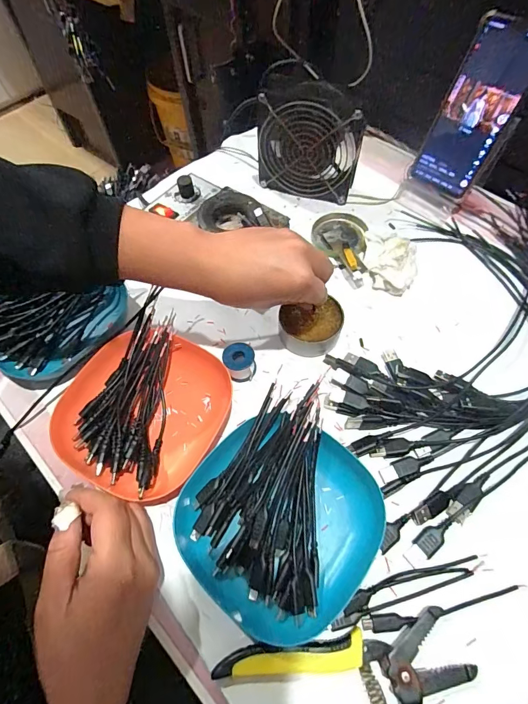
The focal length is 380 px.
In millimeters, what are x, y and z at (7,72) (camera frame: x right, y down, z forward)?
(-910, -995, 1346)

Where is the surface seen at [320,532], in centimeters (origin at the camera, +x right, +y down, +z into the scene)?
(4.5, 14.3, 29.9)

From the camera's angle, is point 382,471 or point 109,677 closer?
point 109,677

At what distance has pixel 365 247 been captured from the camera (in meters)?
0.44

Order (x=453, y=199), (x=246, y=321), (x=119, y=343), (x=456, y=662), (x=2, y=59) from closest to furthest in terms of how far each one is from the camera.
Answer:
(x=456, y=662), (x=119, y=343), (x=246, y=321), (x=453, y=199), (x=2, y=59)

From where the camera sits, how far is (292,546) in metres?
0.28

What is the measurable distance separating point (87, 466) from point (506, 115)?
537mm

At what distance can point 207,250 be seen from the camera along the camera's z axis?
29.2cm

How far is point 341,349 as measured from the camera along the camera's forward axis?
383 mm

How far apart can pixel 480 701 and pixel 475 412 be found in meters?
0.20

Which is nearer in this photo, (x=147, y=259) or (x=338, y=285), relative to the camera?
(x=147, y=259)

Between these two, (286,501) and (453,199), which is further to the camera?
(453,199)

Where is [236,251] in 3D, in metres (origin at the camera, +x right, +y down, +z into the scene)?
(-0.022, -0.078, 0.294)

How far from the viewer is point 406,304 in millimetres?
408

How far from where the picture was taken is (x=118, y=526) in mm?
246

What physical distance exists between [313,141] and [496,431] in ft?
1.17

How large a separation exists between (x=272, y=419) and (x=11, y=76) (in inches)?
68.41

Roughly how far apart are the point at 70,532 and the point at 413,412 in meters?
0.28

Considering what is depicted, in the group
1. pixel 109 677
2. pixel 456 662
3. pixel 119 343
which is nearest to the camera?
pixel 109 677

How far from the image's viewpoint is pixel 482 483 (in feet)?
1.01

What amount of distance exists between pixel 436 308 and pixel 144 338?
0.30 m

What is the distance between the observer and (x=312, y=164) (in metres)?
0.46

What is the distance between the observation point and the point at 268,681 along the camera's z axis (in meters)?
0.25
